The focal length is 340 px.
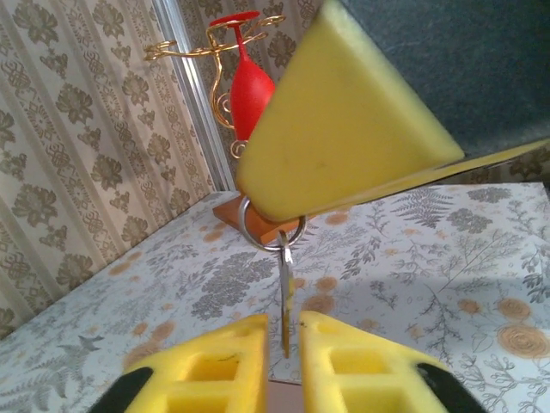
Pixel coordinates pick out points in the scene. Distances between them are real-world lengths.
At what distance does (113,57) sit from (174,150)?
0.751 feet

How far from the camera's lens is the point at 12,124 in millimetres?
526

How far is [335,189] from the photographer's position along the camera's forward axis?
0.203 ft

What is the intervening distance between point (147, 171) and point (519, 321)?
69.7 cm

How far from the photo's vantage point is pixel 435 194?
588 millimetres

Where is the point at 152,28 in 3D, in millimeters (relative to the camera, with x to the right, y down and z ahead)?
(-282, -401, 746)

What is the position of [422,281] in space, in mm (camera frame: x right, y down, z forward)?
(173, 89, 398)

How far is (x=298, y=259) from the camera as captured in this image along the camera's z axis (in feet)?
1.66

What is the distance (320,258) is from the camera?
0.49 metres

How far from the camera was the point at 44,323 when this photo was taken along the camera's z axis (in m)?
0.51

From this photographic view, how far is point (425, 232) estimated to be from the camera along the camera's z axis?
1.600ft

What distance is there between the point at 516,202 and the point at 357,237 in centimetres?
24.3

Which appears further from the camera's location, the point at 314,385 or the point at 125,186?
the point at 125,186

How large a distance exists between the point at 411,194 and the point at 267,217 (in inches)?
23.16

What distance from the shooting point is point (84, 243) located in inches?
24.40

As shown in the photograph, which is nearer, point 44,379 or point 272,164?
point 272,164

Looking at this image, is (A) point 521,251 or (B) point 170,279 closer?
(A) point 521,251
